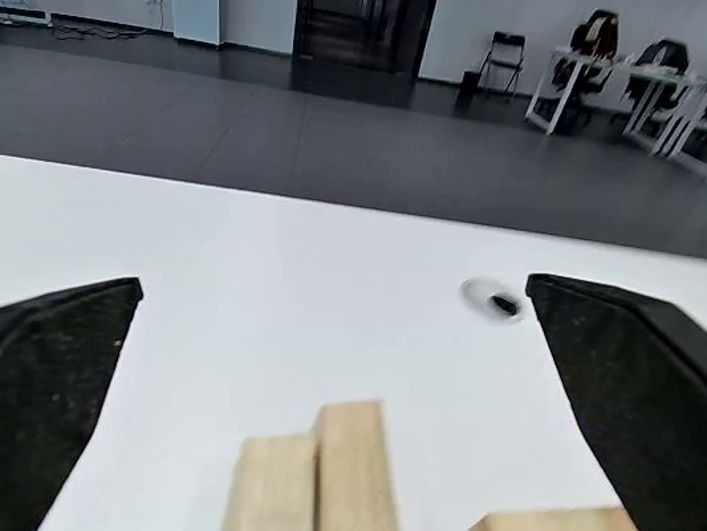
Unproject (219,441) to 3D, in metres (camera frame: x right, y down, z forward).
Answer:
(-0.070, 0.092, 0.208)

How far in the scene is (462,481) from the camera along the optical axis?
0.212 metres

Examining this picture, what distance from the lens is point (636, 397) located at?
6.3cm

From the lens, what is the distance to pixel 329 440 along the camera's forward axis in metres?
0.198

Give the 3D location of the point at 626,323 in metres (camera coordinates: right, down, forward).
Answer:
(0.045, 0.010, 0.065)

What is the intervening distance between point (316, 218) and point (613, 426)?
0.389m

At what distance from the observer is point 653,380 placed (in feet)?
0.197

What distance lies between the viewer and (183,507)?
0.179 m

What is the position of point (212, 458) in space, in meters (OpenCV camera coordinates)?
(-0.070, 0.097, 0.200)

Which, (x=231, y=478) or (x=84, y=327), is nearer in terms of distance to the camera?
(x=84, y=327)

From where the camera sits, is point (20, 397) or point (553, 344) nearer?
point (20, 397)

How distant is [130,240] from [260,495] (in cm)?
25.7

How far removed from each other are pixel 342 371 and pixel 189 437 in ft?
0.324

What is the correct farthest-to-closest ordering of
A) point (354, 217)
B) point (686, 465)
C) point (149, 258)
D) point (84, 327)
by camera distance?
point (354, 217)
point (149, 258)
point (84, 327)
point (686, 465)

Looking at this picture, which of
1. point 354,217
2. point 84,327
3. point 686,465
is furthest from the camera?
point 354,217

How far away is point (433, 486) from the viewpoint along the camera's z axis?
20.6 cm

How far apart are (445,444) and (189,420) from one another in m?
0.144

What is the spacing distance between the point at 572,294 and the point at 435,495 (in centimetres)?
16.6

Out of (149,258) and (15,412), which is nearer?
(15,412)

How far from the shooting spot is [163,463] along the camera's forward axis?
194mm

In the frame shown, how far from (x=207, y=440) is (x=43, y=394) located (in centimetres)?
15.9

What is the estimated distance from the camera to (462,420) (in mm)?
247

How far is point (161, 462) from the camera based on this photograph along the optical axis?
0.639ft
